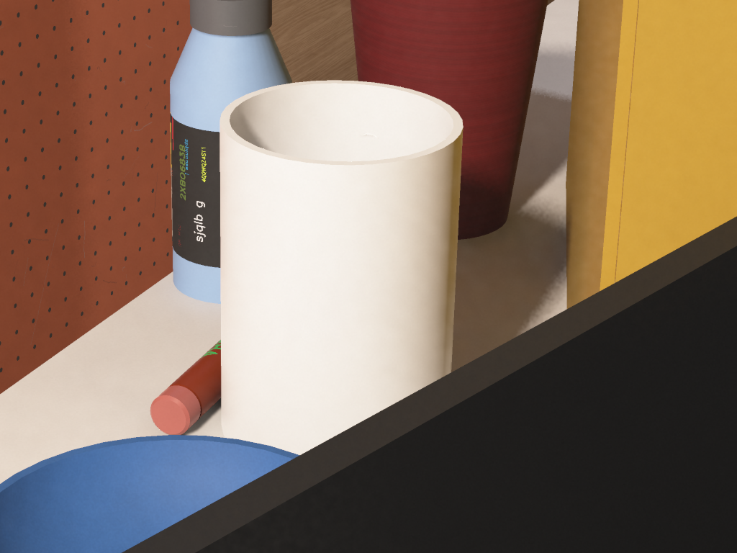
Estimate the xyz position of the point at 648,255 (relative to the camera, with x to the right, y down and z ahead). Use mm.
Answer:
(70, -5, 501)

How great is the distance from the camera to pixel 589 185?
0.620 meters

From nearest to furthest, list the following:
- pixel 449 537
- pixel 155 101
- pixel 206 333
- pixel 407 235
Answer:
pixel 449 537
pixel 407 235
pixel 206 333
pixel 155 101

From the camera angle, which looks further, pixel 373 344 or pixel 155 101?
pixel 155 101

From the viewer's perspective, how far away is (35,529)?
581mm

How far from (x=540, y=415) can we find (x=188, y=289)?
420 mm

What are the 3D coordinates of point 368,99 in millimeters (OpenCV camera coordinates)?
(0, -58, 665)

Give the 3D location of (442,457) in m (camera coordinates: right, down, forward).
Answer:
(0.012, 0.030, 0.335)

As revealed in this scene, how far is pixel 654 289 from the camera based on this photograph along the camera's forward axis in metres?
0.376

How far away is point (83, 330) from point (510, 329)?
1.749 ft

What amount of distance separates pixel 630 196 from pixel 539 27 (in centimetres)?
31.1

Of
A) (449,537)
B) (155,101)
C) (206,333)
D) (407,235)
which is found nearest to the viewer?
(449,537)

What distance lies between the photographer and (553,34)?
3.517 ft

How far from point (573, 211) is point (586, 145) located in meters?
0.095

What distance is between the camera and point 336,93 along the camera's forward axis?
665 millimetres

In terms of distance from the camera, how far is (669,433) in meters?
0.397

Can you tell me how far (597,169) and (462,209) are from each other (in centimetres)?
24.9

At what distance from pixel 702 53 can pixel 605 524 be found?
14.0 centimetres

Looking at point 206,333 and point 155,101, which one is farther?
point 155,101

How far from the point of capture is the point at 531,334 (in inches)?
14.08

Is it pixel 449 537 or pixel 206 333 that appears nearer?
pixel 449 537

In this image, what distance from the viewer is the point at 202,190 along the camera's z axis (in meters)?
0.742

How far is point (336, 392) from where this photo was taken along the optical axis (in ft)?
2.064
